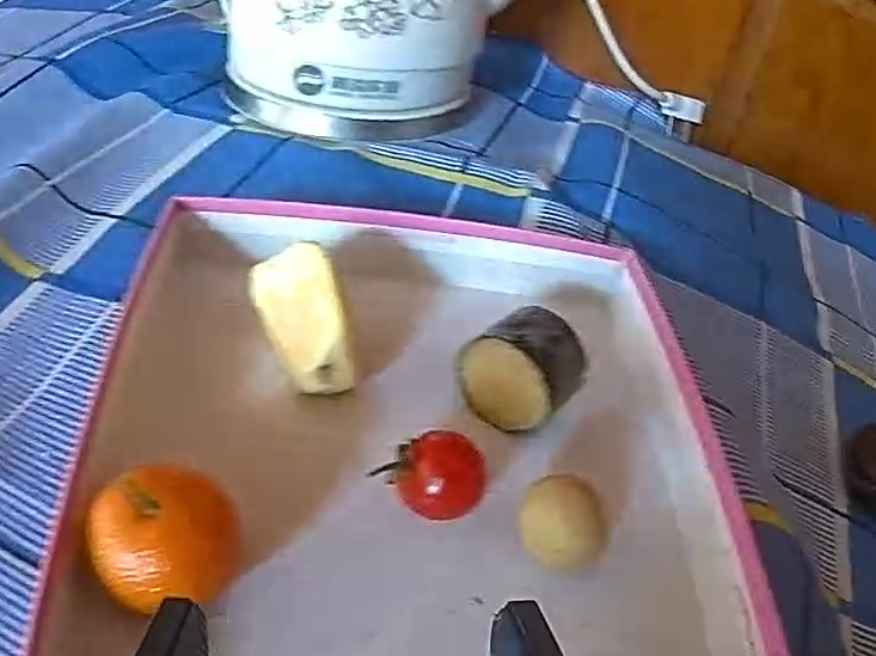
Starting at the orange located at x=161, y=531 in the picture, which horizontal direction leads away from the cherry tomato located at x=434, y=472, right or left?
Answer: left
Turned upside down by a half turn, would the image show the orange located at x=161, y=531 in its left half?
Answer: no
